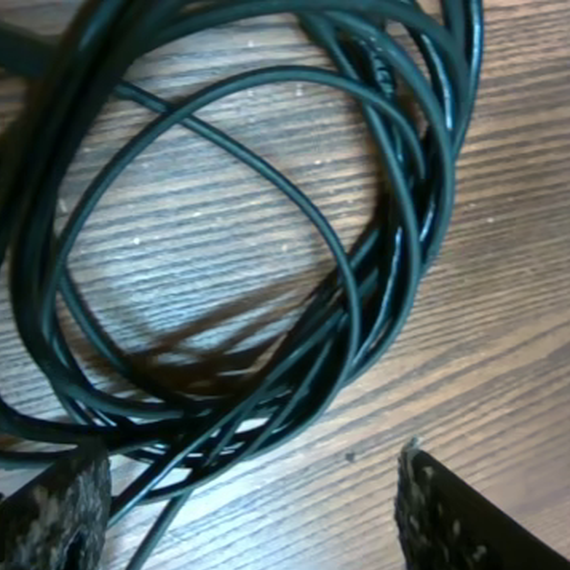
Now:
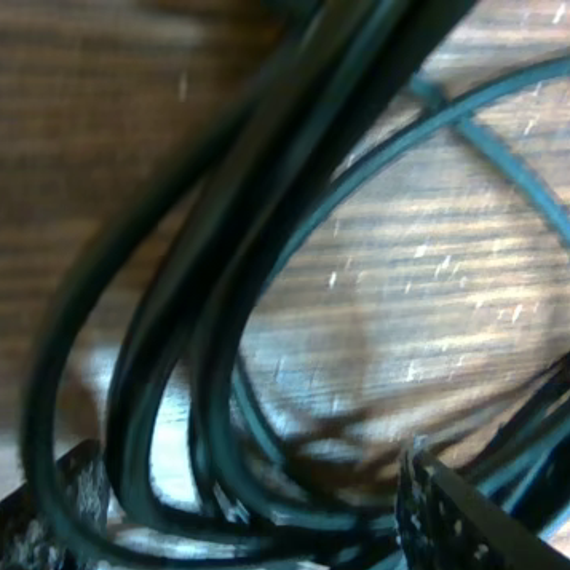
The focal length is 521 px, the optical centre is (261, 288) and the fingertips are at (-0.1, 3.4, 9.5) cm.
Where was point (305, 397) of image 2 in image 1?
[140, 324]
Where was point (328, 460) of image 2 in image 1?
[170, 367]
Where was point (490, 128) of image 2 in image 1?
[221, 122]
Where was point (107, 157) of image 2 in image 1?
out of view
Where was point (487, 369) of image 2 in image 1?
[273, 290]
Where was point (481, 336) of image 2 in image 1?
[262, 266]
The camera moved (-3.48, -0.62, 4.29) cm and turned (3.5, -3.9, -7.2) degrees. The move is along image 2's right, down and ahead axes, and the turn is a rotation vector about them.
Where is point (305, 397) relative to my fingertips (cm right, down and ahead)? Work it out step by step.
Match in image 1: (140, 324)
Lens distortion: small
With the camera's turn undone = (140, 324) rotated by (-3.5, 3.9, 7.2) degrees = (171, 342)
Disparity in x = 171 - 305 = -134 px
Pixels from centre = 171 - 261 = -90 px
Depth = (focal length * move right - pixels from centre * move ahead) / disparity = (521 * (-3.48) - (-90) * 4.29) / (-134) = (-1813.08 - (-386.1)) / (-134) = -1426.98 / (-134) = 10.6 cm
Right of the camera = (x - centre x) * depth / focal length = (305 - 261) * 10.6 / 521 = 0.9 cm
Down from the camera = (y - centre y) * depth / focal length = (397 - 288) * 10.6 / 521 = 2.2 cm
Offset = (right, down, depth) - fingertips = (0.9, 2.2, 10.6) - (-0.1, 3.4, 9.5) = (1.0, -1.2, 1.1) cm
Between the fingers? maybe
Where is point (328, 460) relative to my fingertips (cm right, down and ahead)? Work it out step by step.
Match in image 1: (170, 367)
Lens distortion: small
With the camera's turn undone = (170, 367) rotated by (-3.5, 3.9, 7.2) degrees = (194, 389)
Disparity in x = 194 - 328 = -134 px
Pixels from centre = 194 - 261 = -67 px
Depth = (focal length * move right - pixels from centre * move ahead) / disparity = (521 * (-3.48) - (-67) * 4.29) / (-134) = (-1813.08 - (-287.43)) / (-134) = -1525.65 / (-134) = 11.4 cm
Right of the camera = (x - centre x) * depth / focal length = (328 - 261) * 11.4 / 521 = 1.5 cm
Down from the camera = (y - centre y) * depth / focal length = (460 - 288) * 11.4 / 521 = 3.8 cm
Offset = (right, down, depth) - fingertips = (1.5, 3.8, 11.4) - (-0.1, 3.4, 9.5) = (1.6, 0.4, 1.9) cm
Between the fingers? maybe
